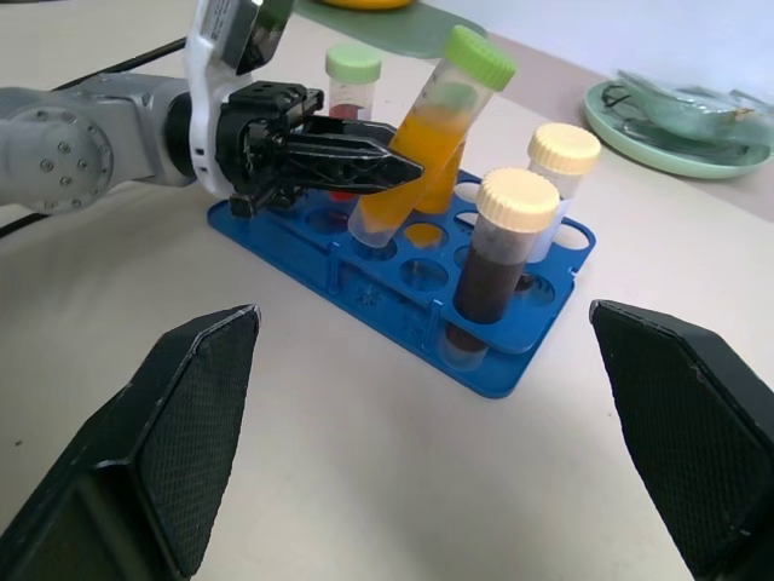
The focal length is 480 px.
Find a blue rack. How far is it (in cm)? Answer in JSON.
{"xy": [396, 287], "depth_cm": 25.8}
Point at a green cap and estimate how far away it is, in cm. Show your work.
Position in the image: (477, 57)
Endpoints: (449, 38), (509, 78)
Size in the image = sqrt((509 - 449)^2 + (78 - 38)^2) = 72 px
Real size ≈ 3.3 cm
Depth = focal length * real size / size in the image = 480 * 3.3 / 72 = 22.0 cm
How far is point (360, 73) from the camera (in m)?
0.282
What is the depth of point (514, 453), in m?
0.242
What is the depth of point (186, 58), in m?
0.227
